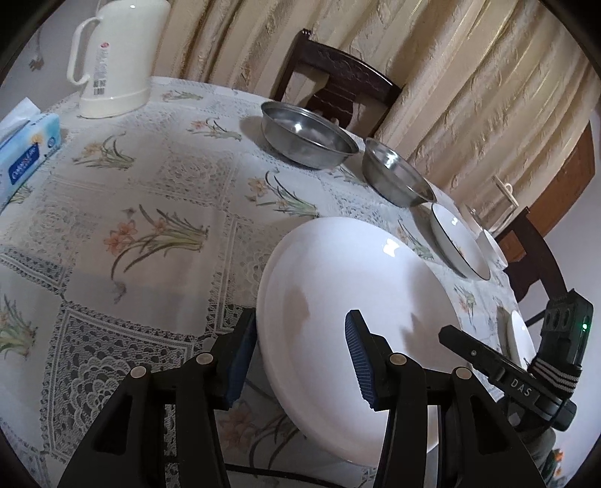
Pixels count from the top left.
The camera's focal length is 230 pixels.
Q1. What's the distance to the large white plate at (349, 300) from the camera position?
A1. 17.4 centimetres from the camera.

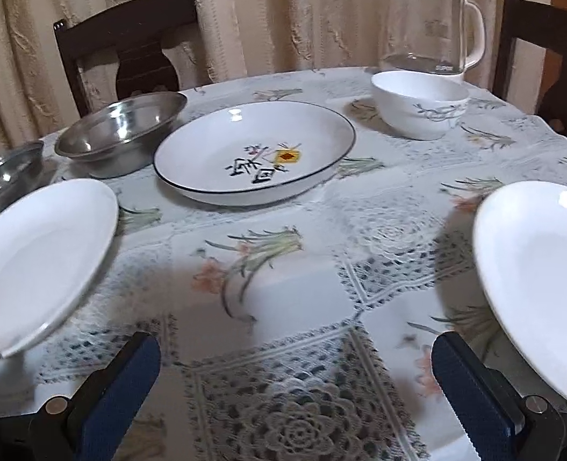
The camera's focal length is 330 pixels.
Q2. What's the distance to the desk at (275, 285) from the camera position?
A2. 20.0 centimetres from the camera.

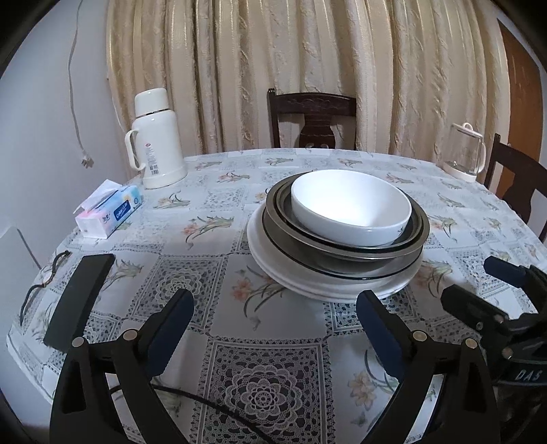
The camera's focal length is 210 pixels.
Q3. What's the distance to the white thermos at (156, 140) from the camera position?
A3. 39.5 centimetres from the camera.

